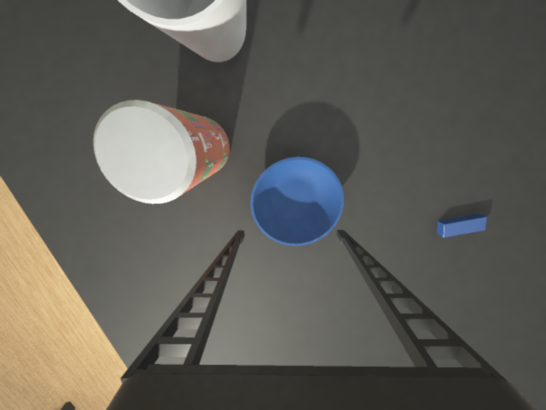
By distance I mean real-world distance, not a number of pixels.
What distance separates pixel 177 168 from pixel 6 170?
29.3 centimetres

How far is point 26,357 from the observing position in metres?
1.562

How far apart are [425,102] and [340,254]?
0.686ft

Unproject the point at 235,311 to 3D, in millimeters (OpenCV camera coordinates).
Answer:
(-58, 167, 328)

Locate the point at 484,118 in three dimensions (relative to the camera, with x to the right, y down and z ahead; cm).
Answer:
(24.3, -10.0, 24.0)

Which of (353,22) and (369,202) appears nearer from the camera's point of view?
(353,22)

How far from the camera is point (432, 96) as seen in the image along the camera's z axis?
0.762ft

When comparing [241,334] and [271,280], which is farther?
[241,334]

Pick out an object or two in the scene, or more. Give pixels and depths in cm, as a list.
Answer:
- block (461, 225): 27.0 cm
- bowl (297, 201): 26.6 cm
- can (157, 149): 13.2 cm

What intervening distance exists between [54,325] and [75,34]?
82.55 inches

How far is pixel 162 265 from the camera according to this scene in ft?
0.987

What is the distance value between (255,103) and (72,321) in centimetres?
205.7

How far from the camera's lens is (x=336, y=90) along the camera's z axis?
0.755ft

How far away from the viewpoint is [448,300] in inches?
12.69

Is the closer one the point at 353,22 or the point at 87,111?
the point at 353,22

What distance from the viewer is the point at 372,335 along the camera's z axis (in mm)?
345

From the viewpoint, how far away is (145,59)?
0.723ft

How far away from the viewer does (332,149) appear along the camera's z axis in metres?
0.250
